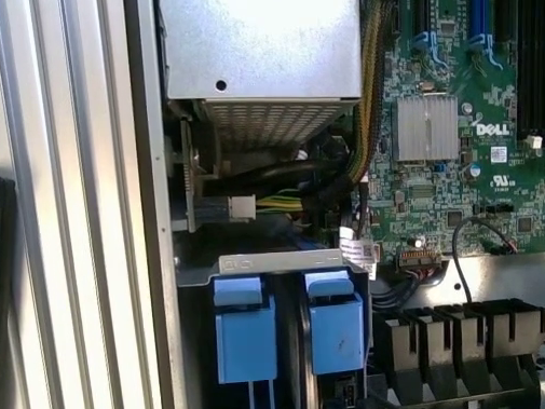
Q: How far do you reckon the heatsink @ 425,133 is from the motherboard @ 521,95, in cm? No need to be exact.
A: 8 centimeters
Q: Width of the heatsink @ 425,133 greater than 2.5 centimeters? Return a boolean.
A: true
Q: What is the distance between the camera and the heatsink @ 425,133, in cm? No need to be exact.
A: 28 centimeters
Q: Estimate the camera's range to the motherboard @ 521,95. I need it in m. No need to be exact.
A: 0.30 meters
